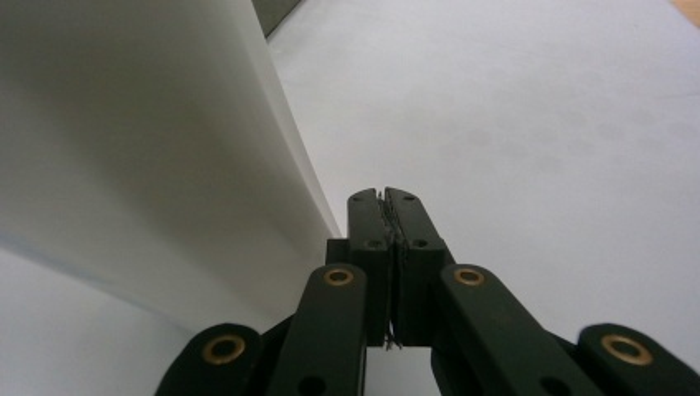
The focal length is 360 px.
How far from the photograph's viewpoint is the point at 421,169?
17.6 cm

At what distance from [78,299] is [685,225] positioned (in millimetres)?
267

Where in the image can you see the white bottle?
(139, 149)

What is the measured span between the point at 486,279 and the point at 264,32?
23.3 cm

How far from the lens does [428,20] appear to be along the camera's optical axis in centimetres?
23.2

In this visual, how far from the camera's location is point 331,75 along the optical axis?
0.218 meters

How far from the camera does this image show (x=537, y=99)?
0.189 meters

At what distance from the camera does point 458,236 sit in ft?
0.513

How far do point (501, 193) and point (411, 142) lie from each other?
0.050 metres

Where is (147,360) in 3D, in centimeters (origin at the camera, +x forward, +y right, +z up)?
(14.7, -8.3, -6.7)

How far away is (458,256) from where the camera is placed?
0.152m

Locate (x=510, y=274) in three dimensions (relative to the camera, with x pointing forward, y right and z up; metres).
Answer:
(0.146, 0.066, -0.031)

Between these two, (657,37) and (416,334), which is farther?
(657,37)

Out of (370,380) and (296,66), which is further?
(296,66)

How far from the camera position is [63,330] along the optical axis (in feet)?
0.518

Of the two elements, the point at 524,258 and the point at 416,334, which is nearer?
the point at 416,334

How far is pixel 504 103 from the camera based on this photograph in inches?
7.49
